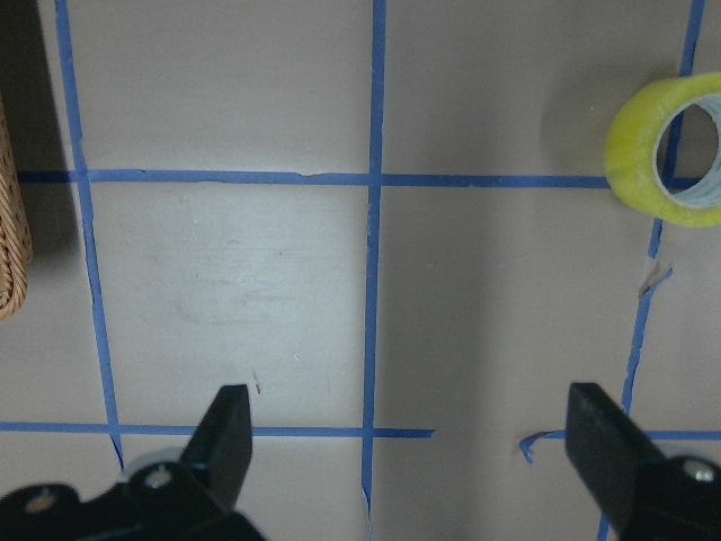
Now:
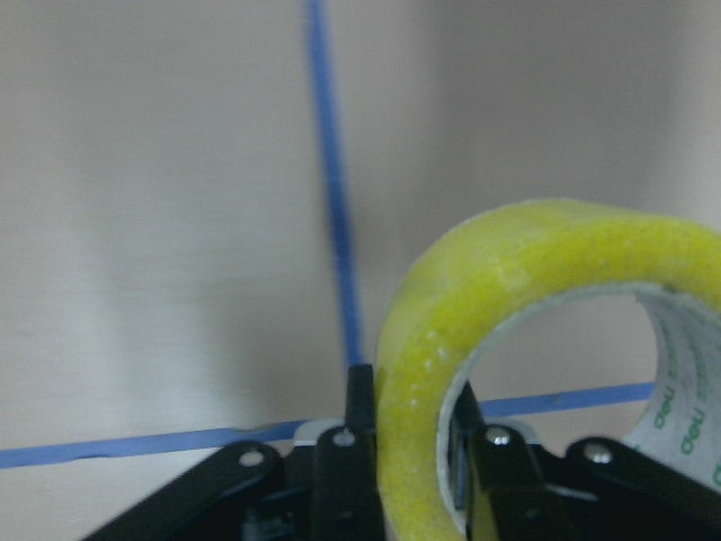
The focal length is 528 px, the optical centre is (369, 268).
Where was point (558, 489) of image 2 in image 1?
on the gripper
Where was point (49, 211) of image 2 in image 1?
[276, 31]
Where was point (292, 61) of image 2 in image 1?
out of view
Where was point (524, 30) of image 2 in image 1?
out of view
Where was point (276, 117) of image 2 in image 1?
out of view
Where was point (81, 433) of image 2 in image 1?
[273, 168]
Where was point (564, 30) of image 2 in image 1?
out of view
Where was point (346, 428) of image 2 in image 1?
on the gripper
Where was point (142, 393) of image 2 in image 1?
[310, 148]
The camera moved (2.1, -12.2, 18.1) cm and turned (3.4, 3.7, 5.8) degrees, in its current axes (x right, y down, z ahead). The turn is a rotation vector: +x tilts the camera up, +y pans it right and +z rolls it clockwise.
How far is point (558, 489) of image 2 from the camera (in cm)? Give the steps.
Match in image 1: it moves with the camera, so can't triangulate
Depth by eye ≈ 10.1 cm
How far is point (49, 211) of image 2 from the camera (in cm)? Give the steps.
Match in image 1: (276, 31)
Lens distortion: small
Corrected for the turn = (276, 31) rotated by (-3.4, -3.7, -5.8) degrees = (221, 77)
Disparity in x = 221 - 49 = 172 px
Pixels from centre = 221 - 369 = -148 px
Depth = (focal length * move right - pixels from centre * move ahead) / disparity = (528 * 2.1 - (-148) * 18.1) / 172 = (1108.8 - (-2678.8)) / 172 = 3787.6 / 172 = 22.0 cm
